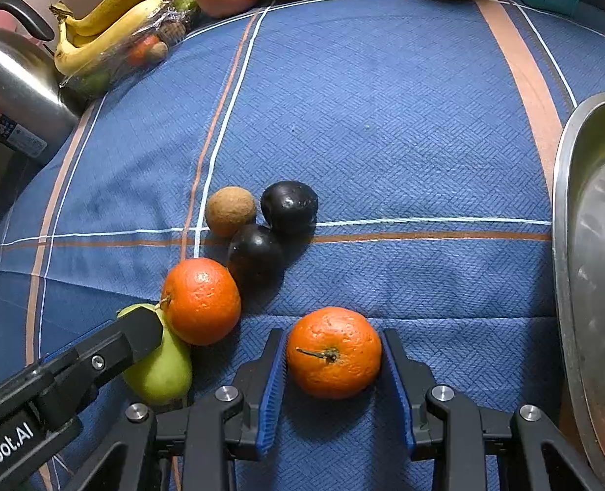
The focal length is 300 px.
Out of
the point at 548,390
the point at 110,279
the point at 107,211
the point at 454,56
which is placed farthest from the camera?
the point at 107,211

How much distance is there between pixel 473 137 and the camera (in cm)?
13.4

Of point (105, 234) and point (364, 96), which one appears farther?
point (105, 234)

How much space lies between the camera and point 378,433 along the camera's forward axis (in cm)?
10.9

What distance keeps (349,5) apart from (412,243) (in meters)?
0.22

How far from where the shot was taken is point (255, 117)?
17.9 centimetres

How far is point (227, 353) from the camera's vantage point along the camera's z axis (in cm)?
13.9

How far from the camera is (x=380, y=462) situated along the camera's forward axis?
4.11 inches

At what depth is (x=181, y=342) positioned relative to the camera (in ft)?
0.42

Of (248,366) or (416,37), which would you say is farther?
(416,37)

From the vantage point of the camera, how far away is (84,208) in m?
0.21

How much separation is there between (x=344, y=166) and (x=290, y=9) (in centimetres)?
19.1

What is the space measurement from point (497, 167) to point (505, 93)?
0.06m

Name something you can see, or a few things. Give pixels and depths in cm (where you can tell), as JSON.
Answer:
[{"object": "small orange", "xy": [334, 352], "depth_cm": 10.0}, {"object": "bigger orange", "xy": [201, 300], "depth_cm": 11.7}, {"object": "shiny metal tray", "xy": [572, 217]}, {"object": "silver kettle", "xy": [3, 75]}, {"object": "little brown fruit", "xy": [230, 210], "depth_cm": 14.1}]

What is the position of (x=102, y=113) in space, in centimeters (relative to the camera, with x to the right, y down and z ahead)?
(-22.7, -14.9, 25.9)

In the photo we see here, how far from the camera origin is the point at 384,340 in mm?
110

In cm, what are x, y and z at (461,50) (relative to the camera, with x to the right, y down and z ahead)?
(10.4, -13.5, 15.2)

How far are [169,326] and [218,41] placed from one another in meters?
0.25
